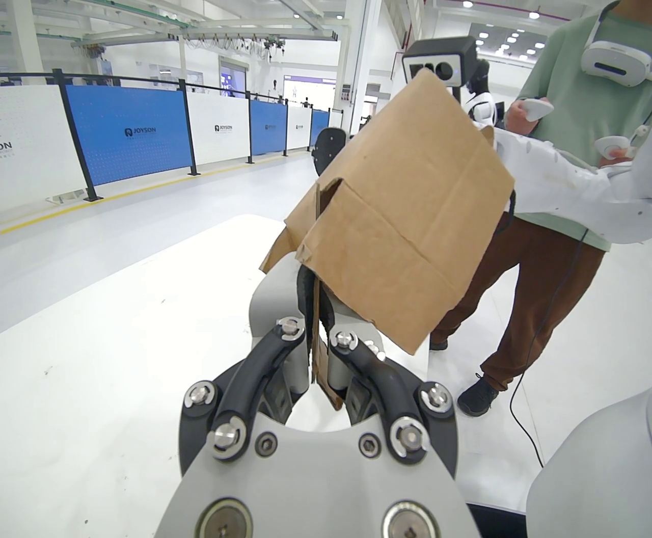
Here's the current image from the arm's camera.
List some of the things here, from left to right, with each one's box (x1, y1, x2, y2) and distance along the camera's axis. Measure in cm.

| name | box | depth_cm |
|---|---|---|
| blue barrier panel | [67, 86, 192, 185] | 241.5 |
| white barrier panel | [187, 93, 250, 165] | 352.5 |
| blue barrier panel | [251, 100, 287, 155] | 429.1 |
| white barrier panel | [286, 106, 312, 150] | 496.6 |
| black shoe | [429, 338, 448, 351] | 123.5 |
| black shoe | [457, 378, 499, 417] | 97.1 |

